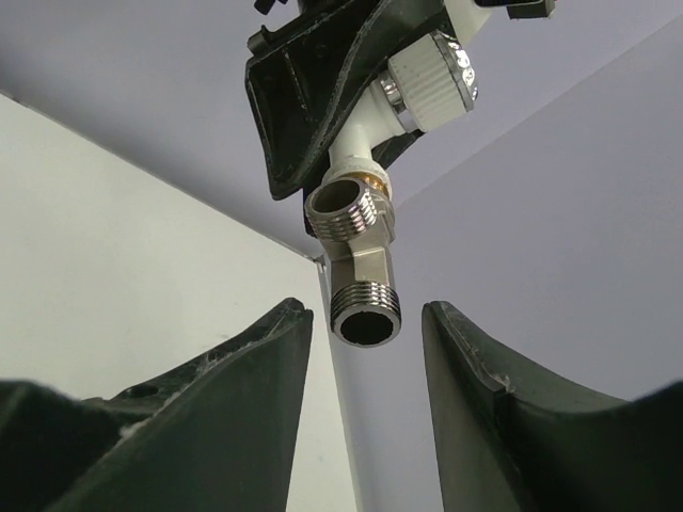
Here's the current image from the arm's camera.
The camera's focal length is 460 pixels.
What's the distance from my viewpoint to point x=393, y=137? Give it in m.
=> 0.226 m
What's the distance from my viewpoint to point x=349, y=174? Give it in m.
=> 0.173 m
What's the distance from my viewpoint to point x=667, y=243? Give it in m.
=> 0.628 m
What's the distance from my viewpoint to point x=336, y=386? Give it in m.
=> 0.899 m
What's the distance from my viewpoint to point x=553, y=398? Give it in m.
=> 0.069 m
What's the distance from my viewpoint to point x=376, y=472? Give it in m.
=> 0.821 m
